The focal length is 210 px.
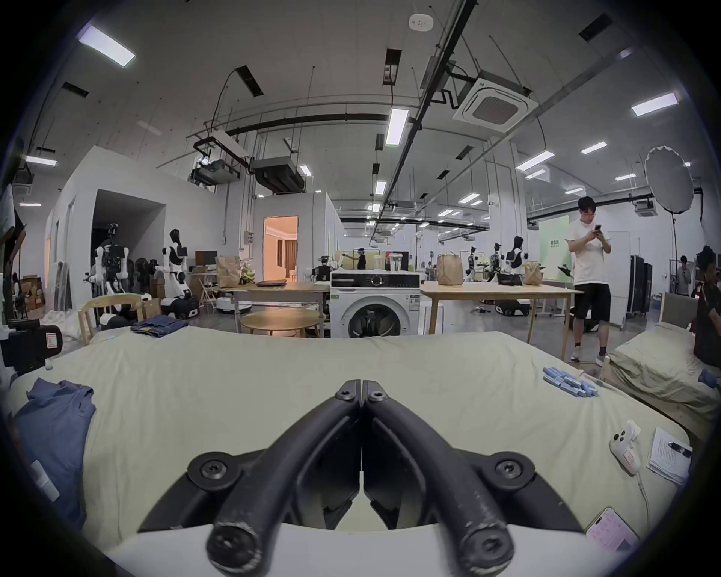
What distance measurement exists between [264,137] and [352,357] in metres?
7.120

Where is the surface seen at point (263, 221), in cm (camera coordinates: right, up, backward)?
(-296.3, 204.2, -589.8)

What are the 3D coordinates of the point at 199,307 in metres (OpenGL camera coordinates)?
(-3.441, -0.401, -3.726)

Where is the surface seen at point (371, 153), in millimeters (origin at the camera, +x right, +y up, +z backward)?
(390, 4929, -6794)

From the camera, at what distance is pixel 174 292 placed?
9.381ft

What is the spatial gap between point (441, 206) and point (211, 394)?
8979mm

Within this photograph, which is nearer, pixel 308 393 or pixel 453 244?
pixel 308 393

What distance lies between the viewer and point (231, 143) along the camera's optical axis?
310.4 centimetres

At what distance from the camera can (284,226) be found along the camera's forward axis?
249.39 inches

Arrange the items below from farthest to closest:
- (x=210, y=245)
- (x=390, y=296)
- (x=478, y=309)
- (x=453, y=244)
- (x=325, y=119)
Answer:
(x=453, y=244)
(x=210, y=245)
(x=478, y=309)
(x=325, y=119)
(x=390, y=296)

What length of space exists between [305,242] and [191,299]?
12.294ft

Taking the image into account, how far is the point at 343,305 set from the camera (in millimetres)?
1345

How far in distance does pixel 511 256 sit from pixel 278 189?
6.104 metres

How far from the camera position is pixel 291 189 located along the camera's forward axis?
5640 mm

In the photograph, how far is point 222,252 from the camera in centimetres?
527.0

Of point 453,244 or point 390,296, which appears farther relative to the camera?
point 453,244

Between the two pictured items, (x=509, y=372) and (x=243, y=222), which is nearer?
(x=509, y=372)

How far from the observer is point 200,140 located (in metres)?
2.981

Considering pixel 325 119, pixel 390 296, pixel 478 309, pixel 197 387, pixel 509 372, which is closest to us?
pixel 197 387

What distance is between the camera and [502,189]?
5.084 metres

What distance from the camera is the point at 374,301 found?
133.9 cm

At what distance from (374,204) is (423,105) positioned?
5.294 metres

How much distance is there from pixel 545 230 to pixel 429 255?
13.821 ft
